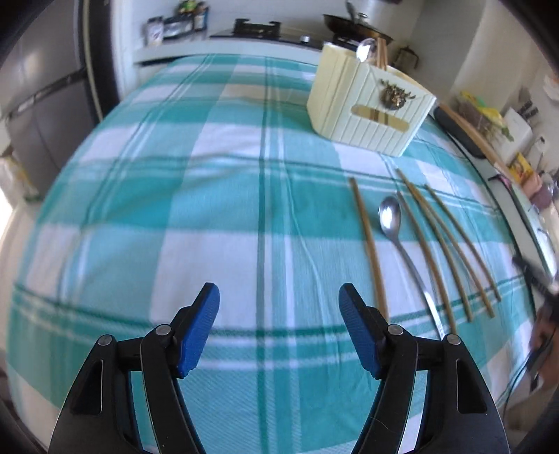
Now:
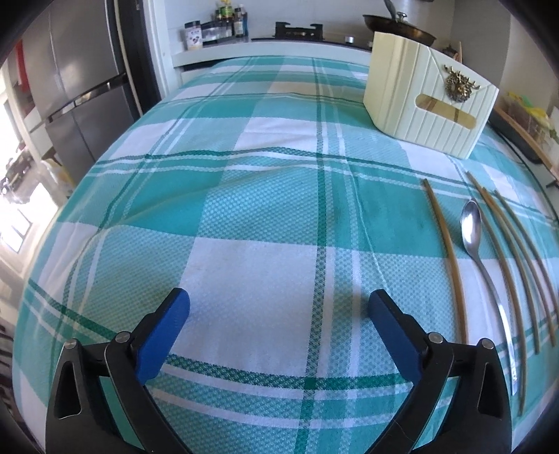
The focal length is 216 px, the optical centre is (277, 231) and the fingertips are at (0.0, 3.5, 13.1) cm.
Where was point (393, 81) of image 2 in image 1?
[332, 93]
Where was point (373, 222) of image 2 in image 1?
[302, 215]
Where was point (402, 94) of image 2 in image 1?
[339, 104]
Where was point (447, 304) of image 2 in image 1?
[365, 277]
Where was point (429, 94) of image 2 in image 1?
[364, 104]
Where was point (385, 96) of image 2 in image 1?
[324, 105]
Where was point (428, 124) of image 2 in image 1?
[362, 129]
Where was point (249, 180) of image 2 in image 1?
[205, 183]
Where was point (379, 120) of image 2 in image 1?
[317, 125]
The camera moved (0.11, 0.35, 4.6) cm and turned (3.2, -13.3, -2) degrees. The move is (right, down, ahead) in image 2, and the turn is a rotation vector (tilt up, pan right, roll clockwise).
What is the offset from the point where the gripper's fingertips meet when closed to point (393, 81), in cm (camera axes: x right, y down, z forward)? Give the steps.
Match in image 1: (332, 93)
Lens distortion: too large to triangulate
Depth by eye ≈ 16.6 cm
Right of the camera ≈ 12.5 cm
Down from the camera ≈ -16.2 cm
Offset = (right, down, depth) - fingertips = (12.5, -16.2, 16.6) - (0.0, 3.5, 13.1) = (12.5, -19.7, 3.5) cm
If I closed now, would that point be between the fingertips? no
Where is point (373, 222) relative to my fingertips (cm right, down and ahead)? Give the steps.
Match in image 1: (302, 215)
Lens distortion: too large to triangulate
Depth by eye ≈ 14.1 cm
Right of the camera ≈ 6.7 cm
Down from the camera ≈ -0.6 cm
Offset = (right, down, depth) - fingertips = (6.7, -0.6, 14.1) - (0.0, 3.5, 13.1) = (6.7, -4.1, 1.0) cm
If I closed now, would that point be between the fingertips? no
